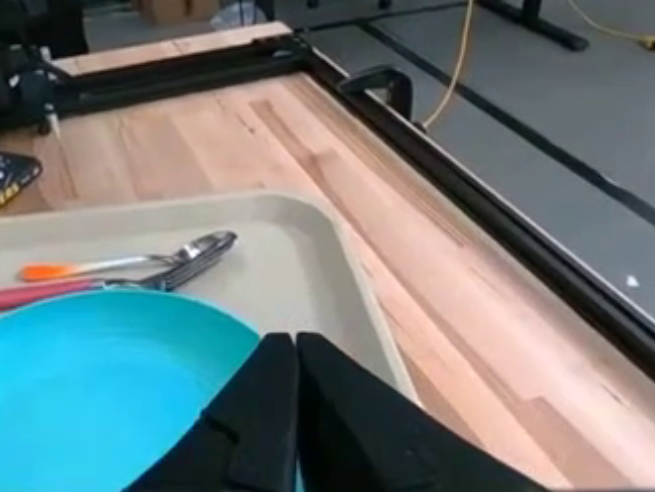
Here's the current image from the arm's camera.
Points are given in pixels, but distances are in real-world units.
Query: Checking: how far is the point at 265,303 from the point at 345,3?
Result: About 3111 millimeters.
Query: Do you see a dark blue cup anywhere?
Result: No.
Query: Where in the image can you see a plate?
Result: 49,416
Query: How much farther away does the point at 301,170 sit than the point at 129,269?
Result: About 124 millimeters.
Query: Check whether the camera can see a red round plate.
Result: No.
